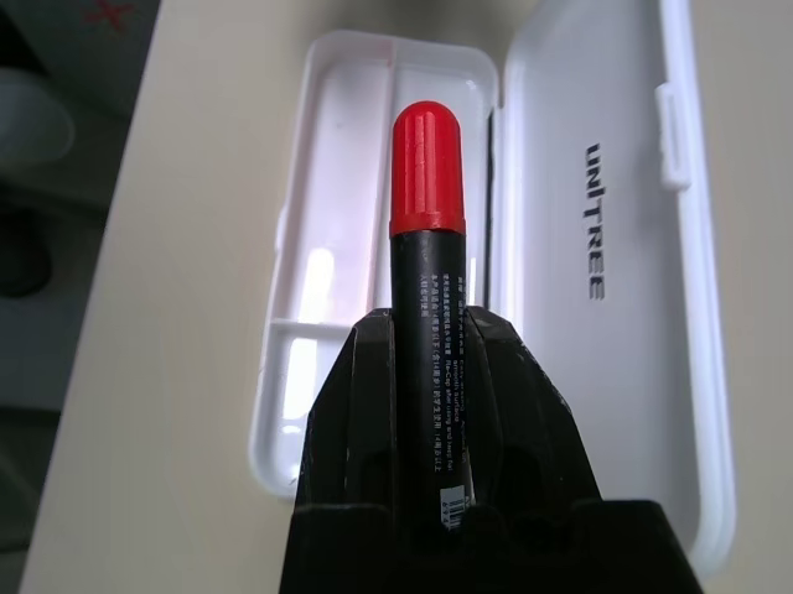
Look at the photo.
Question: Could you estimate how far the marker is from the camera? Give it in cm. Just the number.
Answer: 12.1

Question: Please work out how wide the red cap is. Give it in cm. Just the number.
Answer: 1.8

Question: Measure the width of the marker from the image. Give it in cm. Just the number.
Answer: 1.7

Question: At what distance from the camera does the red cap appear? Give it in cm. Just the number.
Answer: 12.3

